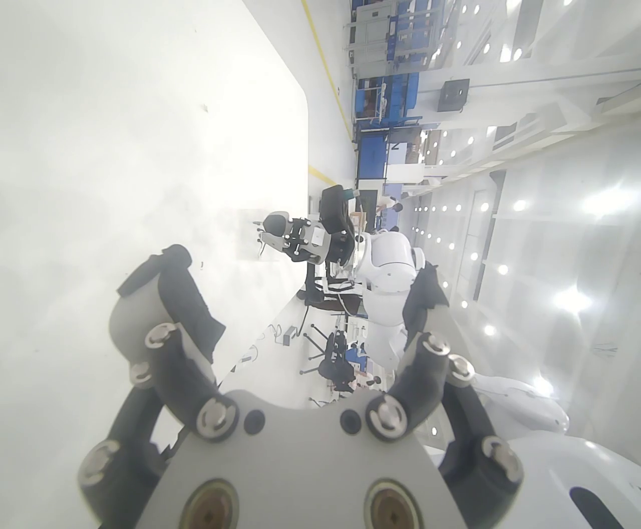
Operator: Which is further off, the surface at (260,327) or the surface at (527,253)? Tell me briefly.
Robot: The surface at (527,253) is deeper.
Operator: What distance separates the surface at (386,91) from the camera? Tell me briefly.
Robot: Close to 4.72 m.
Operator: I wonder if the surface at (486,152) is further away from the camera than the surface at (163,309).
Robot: yes
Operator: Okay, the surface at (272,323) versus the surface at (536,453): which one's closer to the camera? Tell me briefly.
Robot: The surface at (536,453) is in front.
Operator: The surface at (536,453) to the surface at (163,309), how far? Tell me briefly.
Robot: roughly 0.49 m
